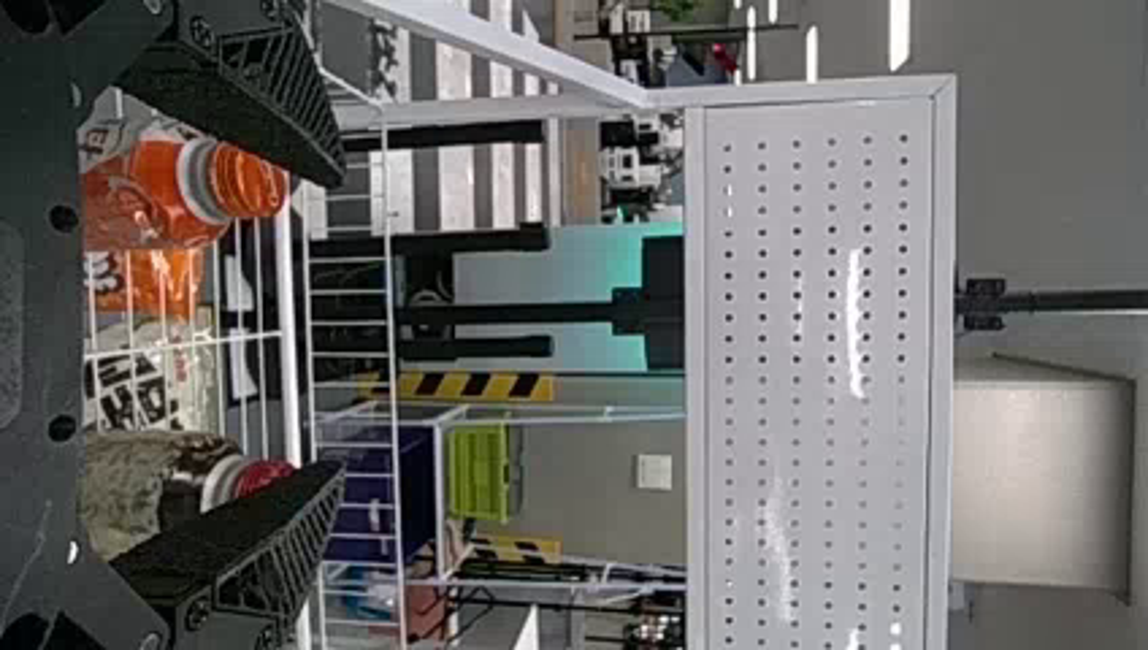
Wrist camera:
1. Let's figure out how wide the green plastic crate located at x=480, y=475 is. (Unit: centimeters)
Probably around 20.1cm.
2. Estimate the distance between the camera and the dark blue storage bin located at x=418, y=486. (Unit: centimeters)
Close to 188.6cm.
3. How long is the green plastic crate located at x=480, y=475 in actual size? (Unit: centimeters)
Best guess, 29.4cm.
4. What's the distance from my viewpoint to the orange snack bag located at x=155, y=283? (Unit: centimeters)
Somewhere near 48.4cm.
